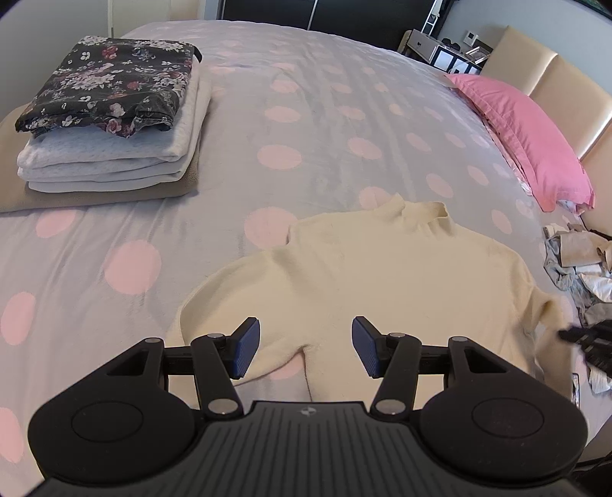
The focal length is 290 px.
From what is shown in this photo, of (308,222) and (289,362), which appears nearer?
(289,362)

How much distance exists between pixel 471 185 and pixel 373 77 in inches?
19.89

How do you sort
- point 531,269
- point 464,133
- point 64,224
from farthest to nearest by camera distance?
point 464,133, point 531,269, point 64,224

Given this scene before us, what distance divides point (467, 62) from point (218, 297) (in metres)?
1.872

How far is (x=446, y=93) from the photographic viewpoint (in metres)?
0.943

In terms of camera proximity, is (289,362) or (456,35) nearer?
(289,362)

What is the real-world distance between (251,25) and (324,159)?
3.295 ft

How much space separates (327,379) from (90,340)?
0.249 meters

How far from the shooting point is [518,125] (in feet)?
2.374

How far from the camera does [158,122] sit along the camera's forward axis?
0.234 m

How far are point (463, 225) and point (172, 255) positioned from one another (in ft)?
1.535

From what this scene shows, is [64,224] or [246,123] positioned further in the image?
[246,123]

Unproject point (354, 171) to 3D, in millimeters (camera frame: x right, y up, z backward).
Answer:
(79, 139, -459)

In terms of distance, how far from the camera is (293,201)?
15.07 inches

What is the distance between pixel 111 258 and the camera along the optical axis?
270 mm

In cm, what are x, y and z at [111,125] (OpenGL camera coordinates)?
(-19.4, 12.7, -21.2)

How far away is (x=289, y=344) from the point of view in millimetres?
276

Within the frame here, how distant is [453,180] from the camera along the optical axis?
1.766 ft

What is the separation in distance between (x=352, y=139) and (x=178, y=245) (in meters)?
0.379

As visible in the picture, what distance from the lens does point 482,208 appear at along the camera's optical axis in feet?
1.688

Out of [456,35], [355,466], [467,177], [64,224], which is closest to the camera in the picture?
[355,466]

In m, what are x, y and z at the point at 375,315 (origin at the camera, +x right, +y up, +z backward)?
(0.079, -0.071, -0.318)

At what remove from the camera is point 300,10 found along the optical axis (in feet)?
4.912
